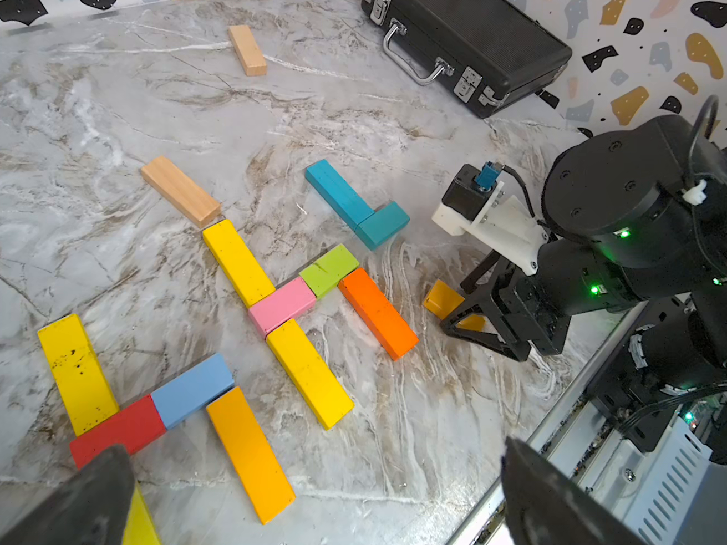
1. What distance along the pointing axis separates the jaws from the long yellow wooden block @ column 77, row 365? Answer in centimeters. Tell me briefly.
About 16.1 centimeters along the axis.
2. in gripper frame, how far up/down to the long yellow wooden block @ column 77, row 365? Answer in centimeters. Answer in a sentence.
It's 12.0 centimeters down in the gripper's frame.
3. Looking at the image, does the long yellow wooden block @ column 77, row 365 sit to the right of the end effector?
Nope
